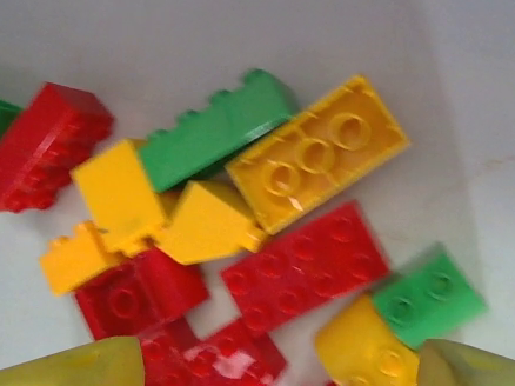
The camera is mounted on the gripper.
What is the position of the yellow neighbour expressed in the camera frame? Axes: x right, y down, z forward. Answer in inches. [1.5, 2.7, 6.9]
